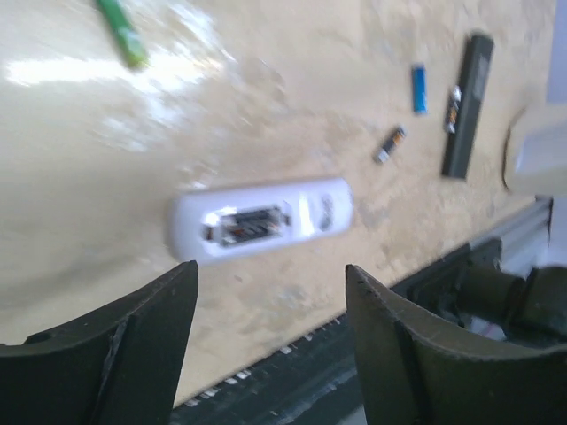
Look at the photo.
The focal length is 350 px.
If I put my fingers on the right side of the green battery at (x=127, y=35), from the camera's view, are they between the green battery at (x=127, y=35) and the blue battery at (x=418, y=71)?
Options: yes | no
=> yes
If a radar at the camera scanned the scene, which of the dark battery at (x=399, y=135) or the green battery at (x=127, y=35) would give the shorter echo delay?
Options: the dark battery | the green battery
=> the green battery
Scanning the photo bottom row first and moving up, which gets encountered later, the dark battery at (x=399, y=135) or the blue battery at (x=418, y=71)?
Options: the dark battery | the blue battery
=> the blue battery
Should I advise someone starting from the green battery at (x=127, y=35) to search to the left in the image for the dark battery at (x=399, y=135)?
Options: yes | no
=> no
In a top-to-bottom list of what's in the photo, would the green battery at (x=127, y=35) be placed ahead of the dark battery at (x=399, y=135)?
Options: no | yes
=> yes
